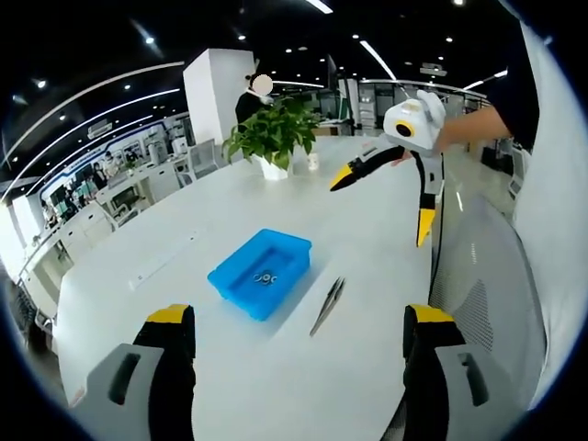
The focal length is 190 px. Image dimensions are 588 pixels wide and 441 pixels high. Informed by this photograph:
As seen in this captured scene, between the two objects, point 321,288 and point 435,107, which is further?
point 321,288

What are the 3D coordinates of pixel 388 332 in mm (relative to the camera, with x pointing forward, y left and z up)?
(229, -132, -161)

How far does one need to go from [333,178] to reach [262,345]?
652mm

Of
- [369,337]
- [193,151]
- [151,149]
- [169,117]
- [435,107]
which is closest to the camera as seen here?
[435,107]

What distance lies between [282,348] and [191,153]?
2.589m

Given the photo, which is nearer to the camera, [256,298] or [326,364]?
[326,364]

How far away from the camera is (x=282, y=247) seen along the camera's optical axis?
40.6 centimetres

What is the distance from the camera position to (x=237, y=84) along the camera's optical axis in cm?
267.7

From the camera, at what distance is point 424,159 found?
21.6 cm

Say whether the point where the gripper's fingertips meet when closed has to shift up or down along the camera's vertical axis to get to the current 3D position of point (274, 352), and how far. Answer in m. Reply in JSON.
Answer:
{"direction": "down", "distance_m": 0.128}

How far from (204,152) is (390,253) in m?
2.637

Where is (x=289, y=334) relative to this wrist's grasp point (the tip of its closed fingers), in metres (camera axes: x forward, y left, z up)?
(0.139, 0.015, -0.110)

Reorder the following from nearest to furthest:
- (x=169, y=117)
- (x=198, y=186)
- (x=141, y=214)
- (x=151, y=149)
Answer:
(x=141, y=214) < (x=198, y=186) < (x=151, y=149) < (x=169, y=117)

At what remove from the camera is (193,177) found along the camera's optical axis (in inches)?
89.10

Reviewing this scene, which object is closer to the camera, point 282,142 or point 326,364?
point 326,364

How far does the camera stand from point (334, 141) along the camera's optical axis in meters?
1.523

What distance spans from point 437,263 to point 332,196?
390mm

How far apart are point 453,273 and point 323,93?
6.398 meters

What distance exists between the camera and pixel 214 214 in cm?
62.6

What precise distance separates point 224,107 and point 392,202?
10.461ft

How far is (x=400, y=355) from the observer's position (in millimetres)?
193

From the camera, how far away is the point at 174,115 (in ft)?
14.535

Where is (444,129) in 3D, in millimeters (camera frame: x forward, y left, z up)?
(214, -229, 146)

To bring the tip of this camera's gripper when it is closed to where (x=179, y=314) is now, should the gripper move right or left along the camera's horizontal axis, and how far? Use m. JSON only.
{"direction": "left", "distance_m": 0.069}

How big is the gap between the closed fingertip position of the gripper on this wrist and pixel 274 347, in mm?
178

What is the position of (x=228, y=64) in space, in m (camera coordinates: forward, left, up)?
(2.369, 1.199, 2.710)

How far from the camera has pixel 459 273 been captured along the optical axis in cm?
27.1
